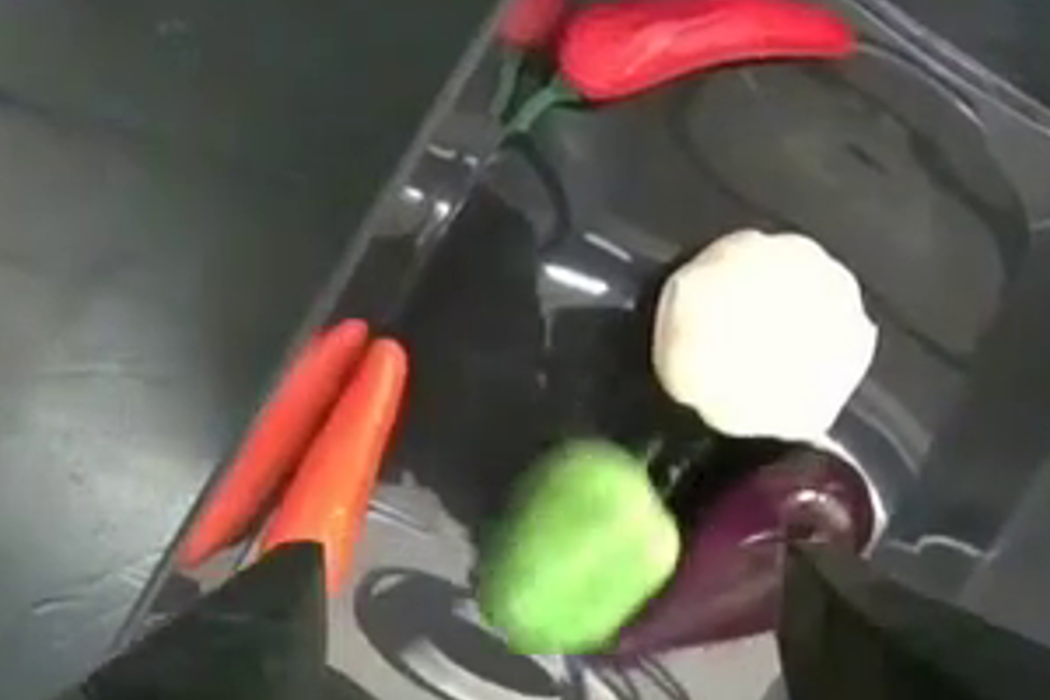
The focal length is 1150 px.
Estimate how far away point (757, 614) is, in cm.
20.7
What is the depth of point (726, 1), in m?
0.204
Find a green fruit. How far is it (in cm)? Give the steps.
Location: (586, 544)
Opposite edges: (514, 498), (637, 607)
Span in pixels = √((637 - 514)² + (607 - 498)²) = 164 px
True span ≈ 2.9 cm
Distance from the camera = focal length · true span / span in pixels = 1150 · 2.9 / 164 = 20.3 cm
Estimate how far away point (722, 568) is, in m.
0.205
